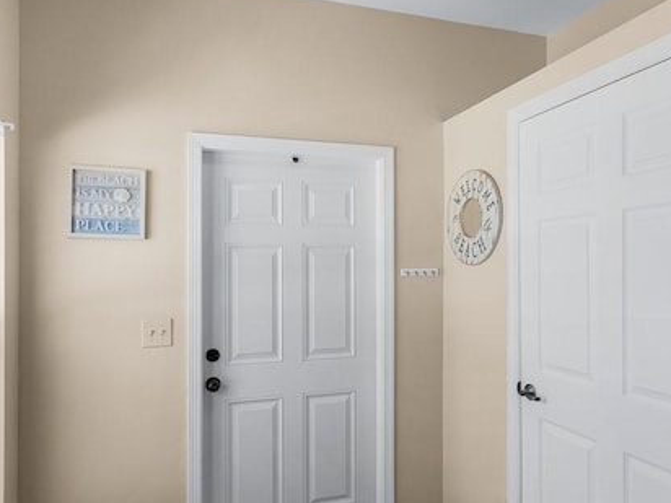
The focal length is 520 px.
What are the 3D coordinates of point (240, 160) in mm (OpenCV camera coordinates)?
(-451, -429, 2512)

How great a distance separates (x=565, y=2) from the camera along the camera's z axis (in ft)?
8.54

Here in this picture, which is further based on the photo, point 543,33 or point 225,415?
point 543,33

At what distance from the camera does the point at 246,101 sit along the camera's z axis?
8.11ft

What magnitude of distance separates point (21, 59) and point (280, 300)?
1478 mm

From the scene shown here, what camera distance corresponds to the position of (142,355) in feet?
7.49

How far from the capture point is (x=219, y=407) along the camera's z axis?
8.02ft

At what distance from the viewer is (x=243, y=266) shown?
250 centimetres

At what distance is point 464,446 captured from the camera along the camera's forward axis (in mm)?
2506

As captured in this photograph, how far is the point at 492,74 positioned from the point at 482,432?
191 cm

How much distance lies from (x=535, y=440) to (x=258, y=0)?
2304mm

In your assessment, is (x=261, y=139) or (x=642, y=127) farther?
(x=261, y=139)

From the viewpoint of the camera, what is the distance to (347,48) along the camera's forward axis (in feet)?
8.68

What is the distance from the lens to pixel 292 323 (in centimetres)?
256

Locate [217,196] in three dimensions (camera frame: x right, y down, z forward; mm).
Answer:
(-553, -256, 2478)

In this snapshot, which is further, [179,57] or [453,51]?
[453,51]

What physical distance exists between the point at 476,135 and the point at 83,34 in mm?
1780

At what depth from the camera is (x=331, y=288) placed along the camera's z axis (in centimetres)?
262

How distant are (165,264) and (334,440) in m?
1.20

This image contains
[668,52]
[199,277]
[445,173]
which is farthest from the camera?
[445,173]

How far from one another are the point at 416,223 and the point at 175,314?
4.15ft

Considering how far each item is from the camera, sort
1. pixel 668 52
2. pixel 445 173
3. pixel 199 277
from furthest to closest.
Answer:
1. pixel 445 173
2. pixel 199 277
3. pixel 668 52

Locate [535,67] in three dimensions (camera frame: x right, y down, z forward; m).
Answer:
(1.13, -1.04, 2.98)
